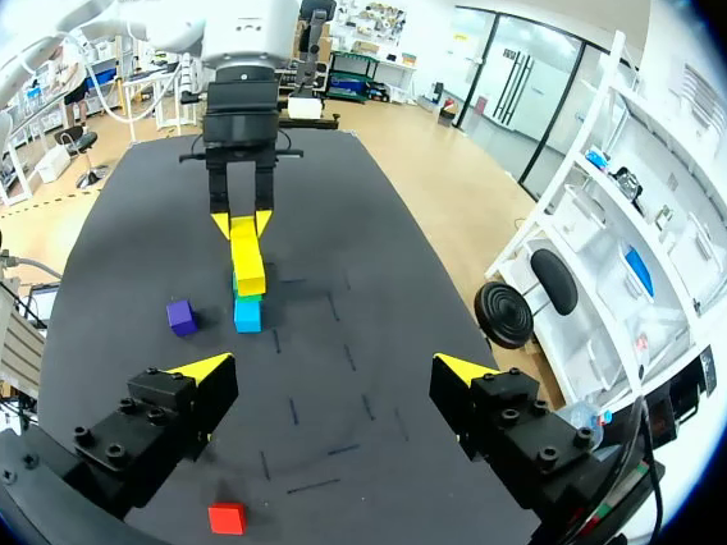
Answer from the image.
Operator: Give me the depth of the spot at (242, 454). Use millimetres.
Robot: ~215 mm.
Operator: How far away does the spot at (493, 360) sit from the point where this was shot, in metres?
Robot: ~0.37 m.
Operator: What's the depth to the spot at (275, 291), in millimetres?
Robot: ~355 mm.
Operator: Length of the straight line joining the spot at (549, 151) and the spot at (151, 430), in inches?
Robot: ~151 in.
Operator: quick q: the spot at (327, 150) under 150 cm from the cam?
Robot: Yes.
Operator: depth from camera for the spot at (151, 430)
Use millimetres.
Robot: ~44 mm.
